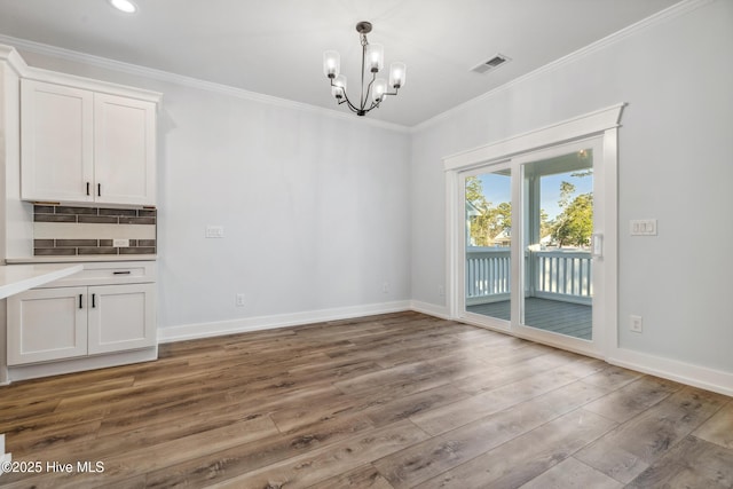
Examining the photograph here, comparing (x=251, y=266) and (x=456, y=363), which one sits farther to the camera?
(x=251, y=266)

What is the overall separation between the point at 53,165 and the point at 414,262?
163 inches

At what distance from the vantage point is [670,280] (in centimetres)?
247

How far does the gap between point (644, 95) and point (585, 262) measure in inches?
56.5

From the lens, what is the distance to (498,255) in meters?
3.97

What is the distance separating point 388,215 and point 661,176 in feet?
10.0

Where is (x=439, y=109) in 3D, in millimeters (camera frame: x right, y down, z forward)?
(951, -1767, 4297)

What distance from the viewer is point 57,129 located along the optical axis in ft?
8.83

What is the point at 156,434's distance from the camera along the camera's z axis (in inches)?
69.2

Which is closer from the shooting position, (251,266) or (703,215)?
(703,215)

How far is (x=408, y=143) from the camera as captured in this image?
16.6 feet

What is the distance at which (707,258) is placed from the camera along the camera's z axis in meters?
2.30

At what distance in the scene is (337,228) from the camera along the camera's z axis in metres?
4.45

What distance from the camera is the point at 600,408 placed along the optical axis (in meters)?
2.03

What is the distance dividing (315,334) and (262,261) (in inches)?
42.5

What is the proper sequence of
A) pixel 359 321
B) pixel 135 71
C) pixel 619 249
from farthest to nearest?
pixel 359 321
pixel 135 71
pixel 619 249

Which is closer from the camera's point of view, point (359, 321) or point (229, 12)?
point (229, 12)

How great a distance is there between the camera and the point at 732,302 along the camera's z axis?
2.20 meters

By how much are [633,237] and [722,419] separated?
1.32 m

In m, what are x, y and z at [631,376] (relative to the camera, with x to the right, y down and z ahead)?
(2.03, 1.01, 2.52)

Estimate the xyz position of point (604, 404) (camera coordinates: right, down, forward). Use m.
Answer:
(1.50, 1.01, 2.07)

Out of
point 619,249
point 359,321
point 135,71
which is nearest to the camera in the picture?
point 619,249

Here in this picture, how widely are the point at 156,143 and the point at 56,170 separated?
2.53 ft
